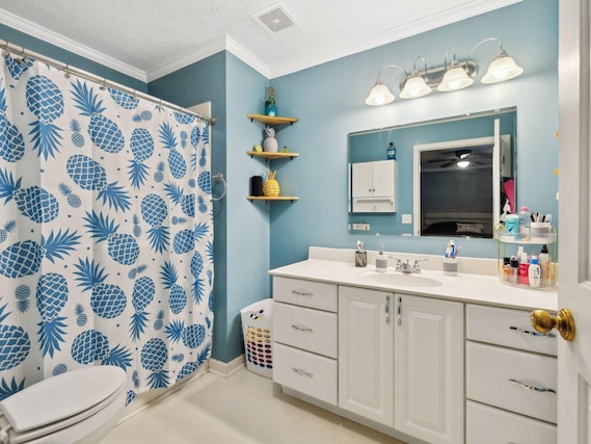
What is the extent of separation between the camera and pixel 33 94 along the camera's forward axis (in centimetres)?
131

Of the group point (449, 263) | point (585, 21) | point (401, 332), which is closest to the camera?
point (585, 21)

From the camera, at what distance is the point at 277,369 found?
5.77ft

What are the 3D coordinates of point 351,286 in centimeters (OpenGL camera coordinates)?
(30, -35, -148)

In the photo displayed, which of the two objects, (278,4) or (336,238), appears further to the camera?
(336,238)

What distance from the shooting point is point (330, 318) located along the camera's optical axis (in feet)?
5.07

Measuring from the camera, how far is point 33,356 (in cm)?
133

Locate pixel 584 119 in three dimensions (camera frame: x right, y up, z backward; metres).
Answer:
(0.58, 0.21, -0.54)

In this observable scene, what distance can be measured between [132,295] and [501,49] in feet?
8.28

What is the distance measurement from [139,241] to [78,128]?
0.68 m

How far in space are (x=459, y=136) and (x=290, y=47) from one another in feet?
4.57

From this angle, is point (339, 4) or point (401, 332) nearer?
point (401, 332)

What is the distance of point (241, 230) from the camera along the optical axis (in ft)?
7.29

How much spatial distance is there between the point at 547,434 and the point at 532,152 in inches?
52.8

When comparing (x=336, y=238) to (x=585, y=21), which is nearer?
(x=585, y=21)

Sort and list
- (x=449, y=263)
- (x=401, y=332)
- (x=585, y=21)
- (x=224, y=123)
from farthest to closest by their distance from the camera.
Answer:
1. (x=224, y=123)
2. (x=449, y=263)
3. (x=401, y=332)
4. (x=585, y=21)

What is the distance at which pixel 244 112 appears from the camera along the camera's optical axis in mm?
2230

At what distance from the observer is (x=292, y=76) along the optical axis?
234 cm

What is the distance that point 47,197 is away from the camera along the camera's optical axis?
1.33m

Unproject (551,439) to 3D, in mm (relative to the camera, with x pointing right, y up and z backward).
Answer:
(976, -828, -1033)

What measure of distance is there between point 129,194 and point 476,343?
6.39ft

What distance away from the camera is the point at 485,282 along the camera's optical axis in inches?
57.0

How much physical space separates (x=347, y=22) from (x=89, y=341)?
2.44 meters
